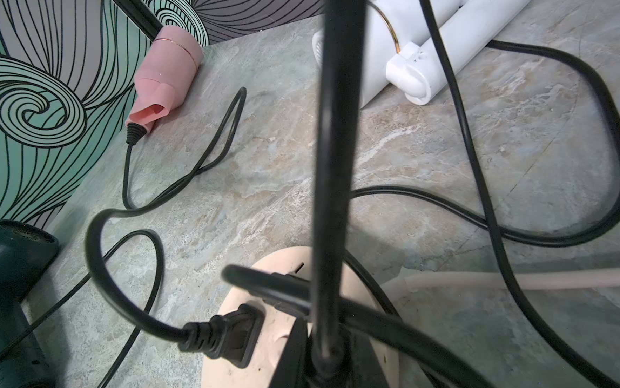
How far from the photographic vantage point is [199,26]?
0.501 metres

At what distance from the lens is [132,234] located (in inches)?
11.14

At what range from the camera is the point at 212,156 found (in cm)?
29.2

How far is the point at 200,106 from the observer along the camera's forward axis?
0.369 m

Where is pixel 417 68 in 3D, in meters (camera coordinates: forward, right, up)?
(0.163, 0.076, 0.082)

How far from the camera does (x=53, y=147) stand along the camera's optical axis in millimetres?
459

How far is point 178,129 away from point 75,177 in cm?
28.7

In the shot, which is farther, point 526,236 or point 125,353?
point 125,353

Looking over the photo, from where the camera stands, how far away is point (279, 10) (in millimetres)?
392

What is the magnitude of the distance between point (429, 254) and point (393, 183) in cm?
5.3

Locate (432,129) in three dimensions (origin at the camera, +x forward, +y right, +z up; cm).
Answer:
(17.8, 9.5, 4.6)

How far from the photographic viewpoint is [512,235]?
0.404ft

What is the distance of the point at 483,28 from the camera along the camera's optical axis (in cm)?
16.5

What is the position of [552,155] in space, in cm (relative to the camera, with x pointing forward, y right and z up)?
(13.4, 14.7, 2.1)

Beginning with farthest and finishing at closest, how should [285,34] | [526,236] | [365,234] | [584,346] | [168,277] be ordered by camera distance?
[285,34]
[168,277]
[365,234]
[526,236]
[584,346]

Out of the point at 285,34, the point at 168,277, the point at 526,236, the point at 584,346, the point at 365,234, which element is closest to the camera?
the point at 584,346

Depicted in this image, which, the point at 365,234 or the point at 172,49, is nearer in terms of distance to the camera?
the point at 365,234

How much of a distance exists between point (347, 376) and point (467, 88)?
0.205m

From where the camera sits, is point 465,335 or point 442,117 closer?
point 465,335

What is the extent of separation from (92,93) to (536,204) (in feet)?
2.266

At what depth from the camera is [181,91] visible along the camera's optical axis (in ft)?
1.267

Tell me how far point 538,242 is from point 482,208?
0.031 metres

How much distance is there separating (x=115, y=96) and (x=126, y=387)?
1.750ft
